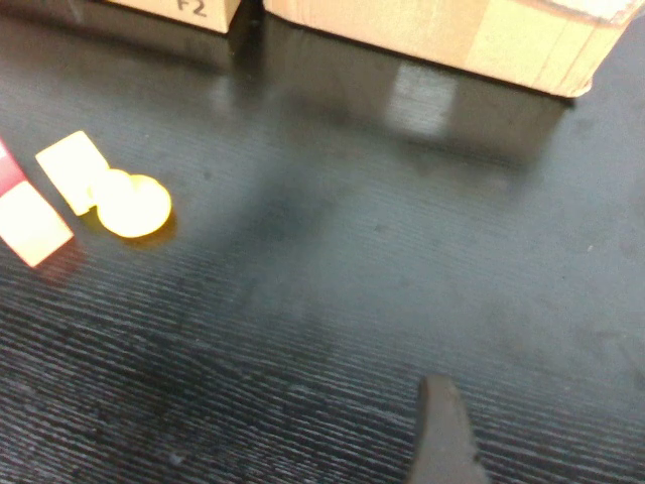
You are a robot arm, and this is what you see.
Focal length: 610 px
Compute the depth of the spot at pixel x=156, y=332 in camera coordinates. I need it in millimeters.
About 420 mm
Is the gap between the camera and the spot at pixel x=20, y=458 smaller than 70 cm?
Yep
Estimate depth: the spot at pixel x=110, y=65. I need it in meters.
About 0.507 m
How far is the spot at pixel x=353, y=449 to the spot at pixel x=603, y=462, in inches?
About 6.5 in
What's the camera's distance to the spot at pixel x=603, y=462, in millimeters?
About 407 mm
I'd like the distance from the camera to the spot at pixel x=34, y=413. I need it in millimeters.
About 393 mm
